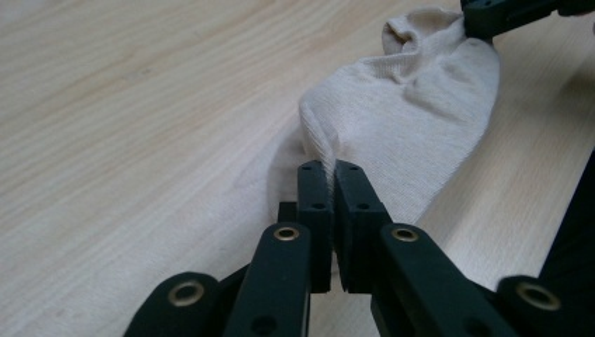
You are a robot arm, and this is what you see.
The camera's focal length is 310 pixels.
quick check: the spot at (480, 266) or the spot at (298, 56) closer to cam? Answer in a sentence.
Answer:
Looking at the spot at (480, 266) and the spot at (298, 56), the camera sits closer to the spot at (480, 266).
quick check: the spot at (309, 41) or the spot at (192, 134) closer to cam? Answer in a sentence.
Answer:
Looking at the spot at (309, 41) and the spot at (192, 134), the camera sits closer to the spot at (192, 134).
quick check: the spot at (261, 75) or the spot at (176, 233) closer to cam? Answer in a sentence.
Answer:
Looking at the spot at (261, 75) and the spot at (176, 233), the camera sits closer to the spot at (176, 233).
